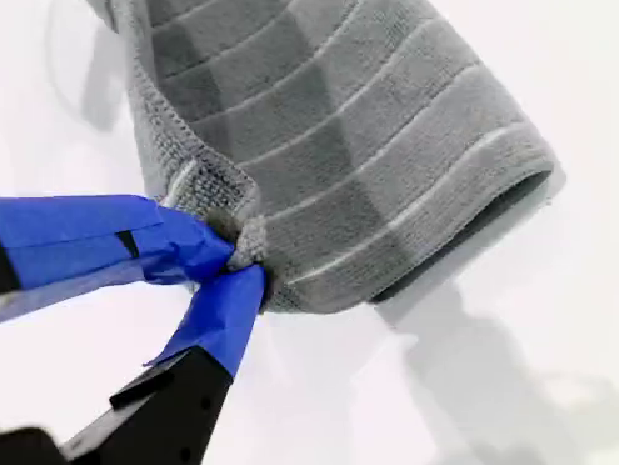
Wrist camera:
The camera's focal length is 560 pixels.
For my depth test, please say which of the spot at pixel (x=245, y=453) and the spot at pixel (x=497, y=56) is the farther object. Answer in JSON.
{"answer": "spot at pixel (x=245, y=453)"}
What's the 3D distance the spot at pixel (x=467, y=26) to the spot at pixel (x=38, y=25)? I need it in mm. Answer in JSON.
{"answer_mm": 257}
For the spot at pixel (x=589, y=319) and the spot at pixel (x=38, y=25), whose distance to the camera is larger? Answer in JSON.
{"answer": "spot at pixel (x=38, y=25)"}
